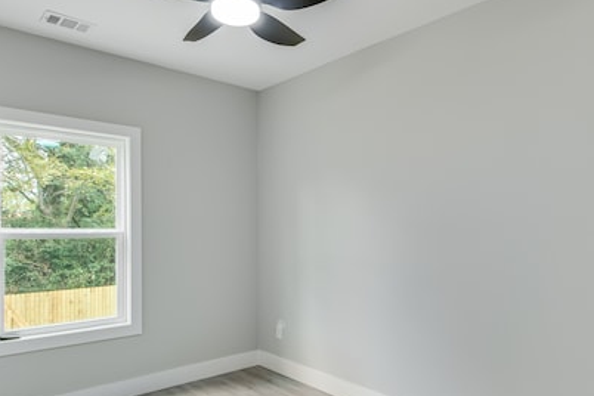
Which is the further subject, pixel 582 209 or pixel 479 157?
pixel 479 157

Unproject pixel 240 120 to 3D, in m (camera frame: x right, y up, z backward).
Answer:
(-0.53, 0.73, -4.46)

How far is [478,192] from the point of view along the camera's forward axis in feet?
8.77

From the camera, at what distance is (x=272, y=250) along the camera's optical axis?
4.33 meters

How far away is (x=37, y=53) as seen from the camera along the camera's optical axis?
3372mm

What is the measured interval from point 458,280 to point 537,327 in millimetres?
521

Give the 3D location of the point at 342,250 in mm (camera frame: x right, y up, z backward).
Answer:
(365, -421, -3590)

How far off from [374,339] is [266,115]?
7.72 feet

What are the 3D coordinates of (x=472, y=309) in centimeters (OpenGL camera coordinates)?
(106, -67, -265)

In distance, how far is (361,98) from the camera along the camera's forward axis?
3501 millimetres

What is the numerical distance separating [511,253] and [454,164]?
0.65 m

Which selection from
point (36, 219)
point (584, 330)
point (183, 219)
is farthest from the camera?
point (183, 219)

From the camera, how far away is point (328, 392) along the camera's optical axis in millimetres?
3608

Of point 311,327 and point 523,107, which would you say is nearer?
point 523,107

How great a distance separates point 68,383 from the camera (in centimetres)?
338

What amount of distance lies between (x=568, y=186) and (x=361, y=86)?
1719 mm

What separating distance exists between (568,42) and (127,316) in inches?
139

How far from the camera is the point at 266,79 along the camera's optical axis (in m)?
4.22

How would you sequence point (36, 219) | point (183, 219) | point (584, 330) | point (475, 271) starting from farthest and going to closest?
point (183, 219) → point (36, 219) → point (475, 271) → point (584, 330)

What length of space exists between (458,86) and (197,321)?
2.87m

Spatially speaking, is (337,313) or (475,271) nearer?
(475,271)

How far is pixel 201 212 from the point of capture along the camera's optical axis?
13.6 ft

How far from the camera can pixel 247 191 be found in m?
4.48
